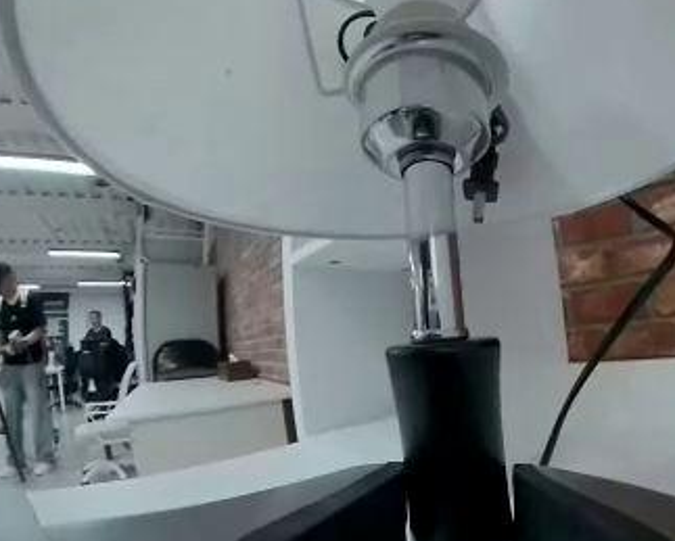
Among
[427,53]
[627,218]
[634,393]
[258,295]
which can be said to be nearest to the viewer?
[427,53]

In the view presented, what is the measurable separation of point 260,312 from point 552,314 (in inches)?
59.33

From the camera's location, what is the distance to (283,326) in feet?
4.51

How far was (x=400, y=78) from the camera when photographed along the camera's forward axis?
96 millimetres

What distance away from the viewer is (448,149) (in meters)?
0.10

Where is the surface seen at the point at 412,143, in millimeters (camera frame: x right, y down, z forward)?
(22, -42, 99)

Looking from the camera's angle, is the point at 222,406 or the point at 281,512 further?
the point at 222,406

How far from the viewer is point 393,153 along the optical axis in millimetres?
103

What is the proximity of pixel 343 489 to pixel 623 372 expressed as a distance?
1.178 feet

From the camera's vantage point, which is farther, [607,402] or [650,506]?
[607,402]

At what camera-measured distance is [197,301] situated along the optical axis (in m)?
2.38

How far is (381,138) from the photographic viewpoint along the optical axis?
0.10m

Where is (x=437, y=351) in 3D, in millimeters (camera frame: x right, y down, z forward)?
(27, 23, 85)

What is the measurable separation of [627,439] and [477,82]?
1.098 feet

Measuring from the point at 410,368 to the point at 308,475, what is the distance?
287 millimetres

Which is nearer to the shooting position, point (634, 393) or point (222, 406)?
point (634, 393)

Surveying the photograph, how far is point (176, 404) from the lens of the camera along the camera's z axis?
101.8 cm

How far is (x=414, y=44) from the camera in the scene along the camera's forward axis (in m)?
0.10

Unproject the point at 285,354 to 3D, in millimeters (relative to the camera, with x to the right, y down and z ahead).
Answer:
(-224, 337, 1345)

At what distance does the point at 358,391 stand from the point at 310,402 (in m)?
0.08

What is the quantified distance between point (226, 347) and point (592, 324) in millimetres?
2429

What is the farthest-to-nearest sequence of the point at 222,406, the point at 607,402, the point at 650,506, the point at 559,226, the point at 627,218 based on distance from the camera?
the point at 222,406 > the point at 559,226 > the point at 627,218 > the point at 607,402 > the point at 650,506

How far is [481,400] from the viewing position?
8.0 centimetres
